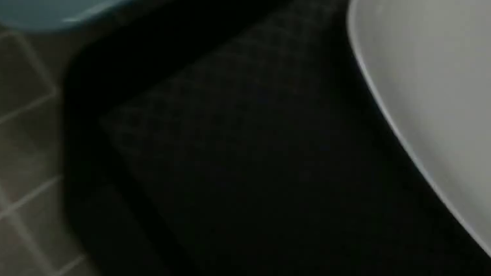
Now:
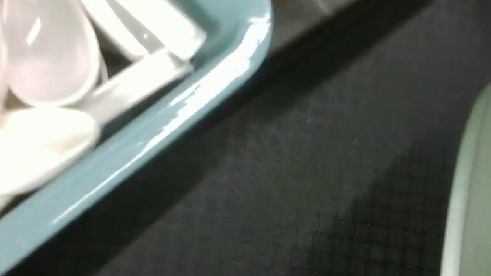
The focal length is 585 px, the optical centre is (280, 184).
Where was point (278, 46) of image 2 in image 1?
out of view
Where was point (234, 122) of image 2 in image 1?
out of view
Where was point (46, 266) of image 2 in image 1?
[188, 22]
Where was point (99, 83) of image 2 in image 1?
out of view
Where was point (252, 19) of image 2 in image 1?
out of view
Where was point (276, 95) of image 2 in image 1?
out of view
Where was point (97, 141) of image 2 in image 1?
out of view
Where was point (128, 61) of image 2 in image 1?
out of view
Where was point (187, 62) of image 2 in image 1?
out of view
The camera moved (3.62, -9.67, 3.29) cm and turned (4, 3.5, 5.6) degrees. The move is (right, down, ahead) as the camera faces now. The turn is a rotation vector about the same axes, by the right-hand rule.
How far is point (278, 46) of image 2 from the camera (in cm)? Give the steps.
Same point in image 1: out of view, so can't triangulate
Depth by eye ≈ 32.3 cm
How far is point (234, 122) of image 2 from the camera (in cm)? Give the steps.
Same point in image 1: out of view, so can't triangulate
Depth by eye ≈ 31.3 cm
